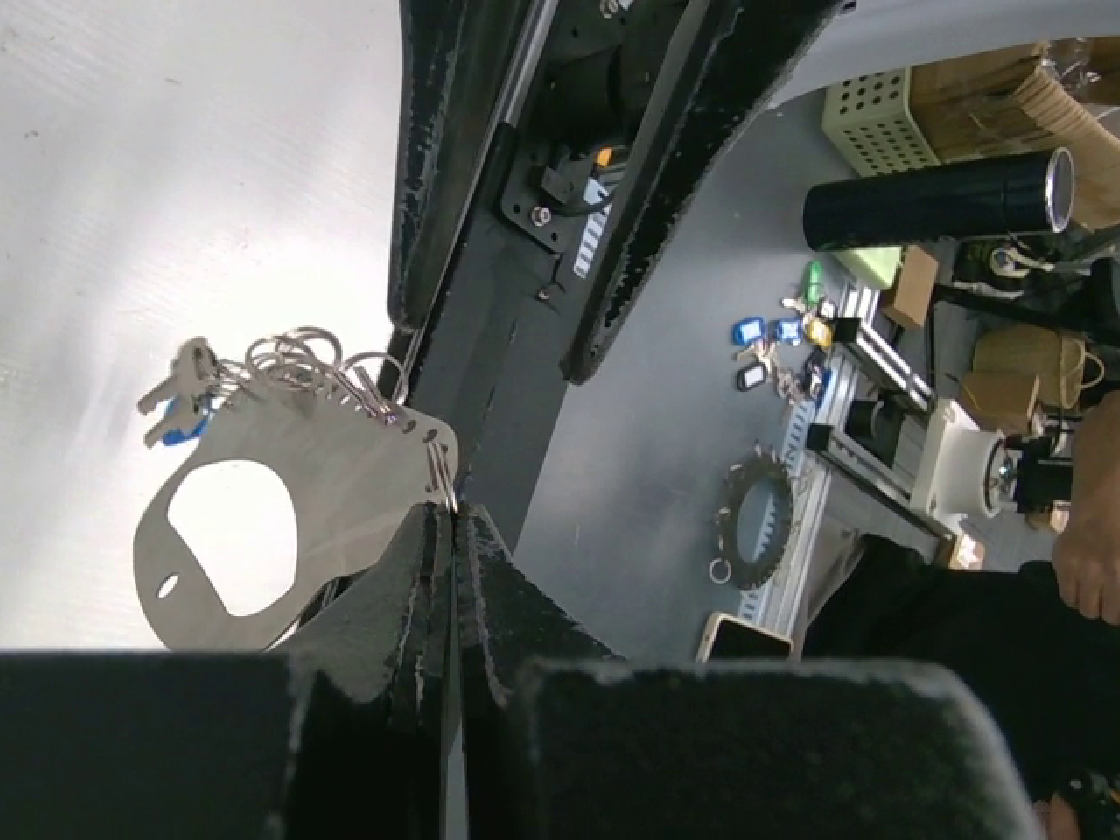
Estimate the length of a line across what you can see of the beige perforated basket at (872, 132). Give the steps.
Physical span ≈ 7.2 cm
Edge pixels: (834, 141), (910, 116)
Apparent span = √((910 − 834)² + (141 − 116)²) = 80 px
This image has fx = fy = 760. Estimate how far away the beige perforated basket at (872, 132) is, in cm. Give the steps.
Distance from the camera = focal length × physical span ÷ apparent span = 760 × 7.2 ÷ 80 = 68.4 cm
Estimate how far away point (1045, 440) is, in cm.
94.0
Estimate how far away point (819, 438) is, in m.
0.809
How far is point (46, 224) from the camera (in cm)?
34.9
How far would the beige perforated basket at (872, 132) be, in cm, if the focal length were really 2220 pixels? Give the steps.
Distance from the camera = focal length × physical span ÷ apparent span = 2220 × 7.2 ÷ 80 = 199.8 cm
